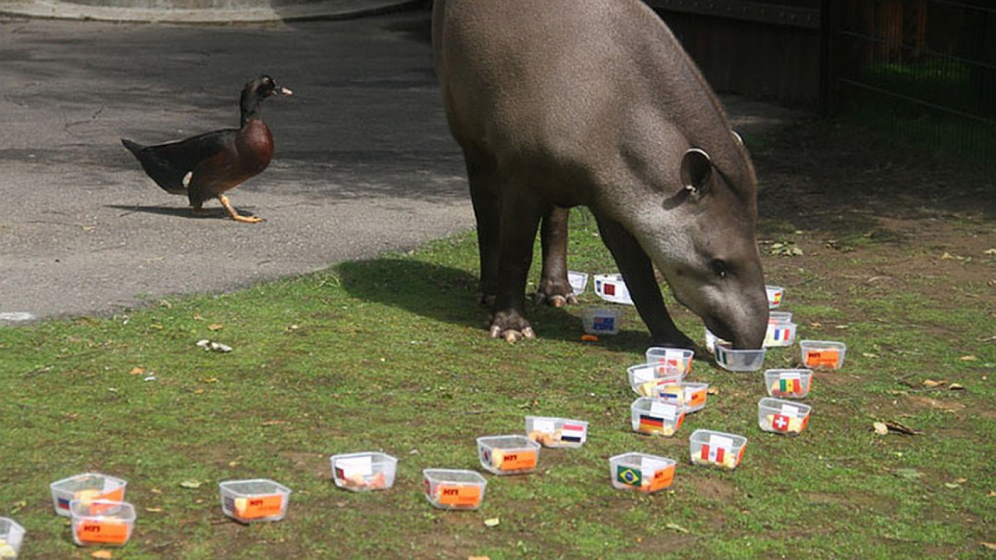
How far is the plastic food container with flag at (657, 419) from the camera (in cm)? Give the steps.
Edges: (630, 416), (684, 416)
Real span ~ 21.0 cm
Span in pixels = 684 - 630 = 54 px
Focal length ~ 1590 px
Distance = focal length * real span / span in pixels = 1590 * 21.0 / 54 = 618.3 cm
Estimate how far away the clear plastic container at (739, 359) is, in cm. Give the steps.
Edges: (713, 355), (764, 362)
Real span ~ 22.9 cm
Span in pixels = sqrt((764 - 713)**2 + (362 - 355)**2) = 51 px
Distance = focal length * real span / span in pixels = 1590 * 22.9 / 51 = 713.9 cm
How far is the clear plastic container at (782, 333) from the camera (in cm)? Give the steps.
Edges: (765, 334), (796, 334)
Real span ~ 14.6 cm
Span in pixels = 796 - 765 = 31 px
Distance = focal length * real span / span in pixels = 1590 * 14.6 / 31 = 748.8 cm
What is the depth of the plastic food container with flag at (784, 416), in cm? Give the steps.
Edges: (757, 410), (809, 417)
Real span ~ 21.0 cm
Span in pixels = sqrt((809 - 757)**2 + (417 - 410)**2) = 52 px
Distance = focal length * real span / span in pixels = 1590 * 21.0 / 52 = 642.1 cm
